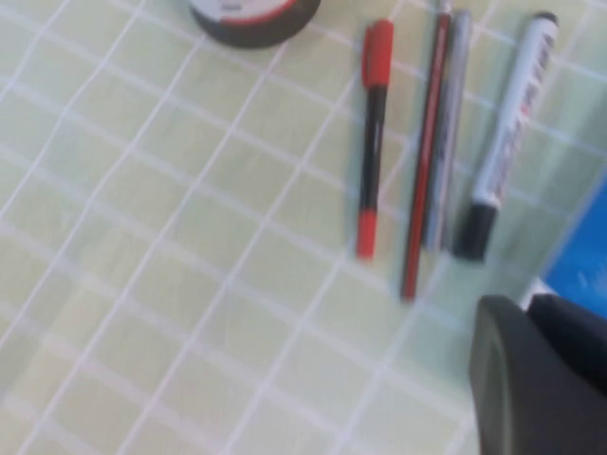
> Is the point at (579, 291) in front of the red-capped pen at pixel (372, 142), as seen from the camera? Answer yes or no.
yes
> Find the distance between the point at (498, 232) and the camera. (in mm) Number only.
302
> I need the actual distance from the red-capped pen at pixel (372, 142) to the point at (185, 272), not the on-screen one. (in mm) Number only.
128
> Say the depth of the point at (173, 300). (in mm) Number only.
319
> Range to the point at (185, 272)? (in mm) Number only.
322
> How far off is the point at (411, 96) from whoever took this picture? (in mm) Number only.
327
